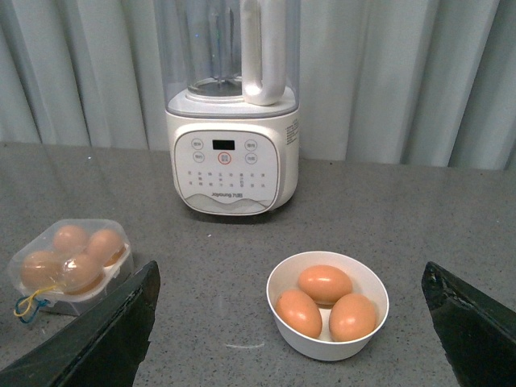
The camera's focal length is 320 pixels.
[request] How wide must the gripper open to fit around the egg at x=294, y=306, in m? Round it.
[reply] Looks like 0.03 m.
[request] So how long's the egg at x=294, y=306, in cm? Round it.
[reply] Looks like 5 cm.
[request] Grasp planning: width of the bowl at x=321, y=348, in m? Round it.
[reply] Something like 0.12 m.
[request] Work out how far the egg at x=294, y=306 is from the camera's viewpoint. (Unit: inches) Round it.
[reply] Close to 12 in.
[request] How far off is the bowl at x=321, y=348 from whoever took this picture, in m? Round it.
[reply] Around 0.29 m.
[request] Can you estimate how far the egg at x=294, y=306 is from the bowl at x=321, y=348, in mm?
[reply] Approximately 45 mm.
